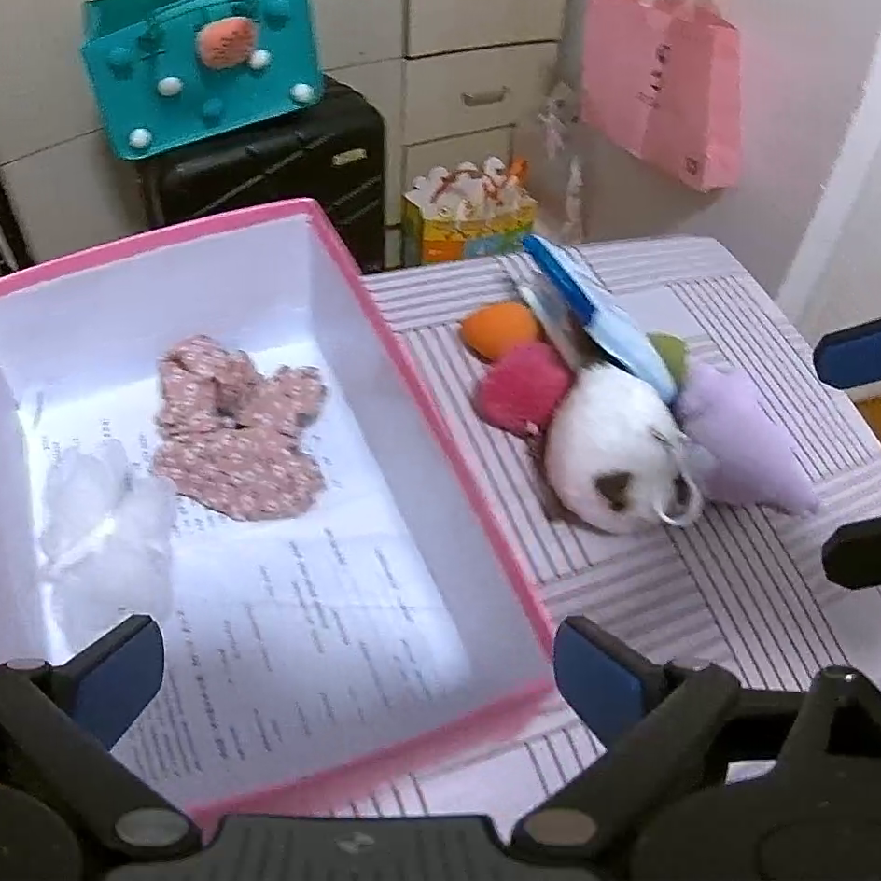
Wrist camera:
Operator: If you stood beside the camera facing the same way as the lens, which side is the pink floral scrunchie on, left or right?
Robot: left
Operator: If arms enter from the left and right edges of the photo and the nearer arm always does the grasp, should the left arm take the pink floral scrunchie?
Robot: yes
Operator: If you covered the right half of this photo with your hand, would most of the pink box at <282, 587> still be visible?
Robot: yes
